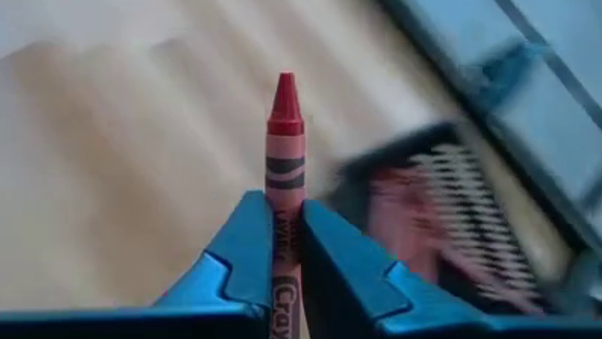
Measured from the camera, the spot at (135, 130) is 32 centimetres away.
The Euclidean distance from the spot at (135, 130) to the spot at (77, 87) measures 5 centimetres.
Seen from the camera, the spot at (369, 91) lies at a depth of 40 centimetres.
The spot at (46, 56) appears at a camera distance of 30 centimetres.
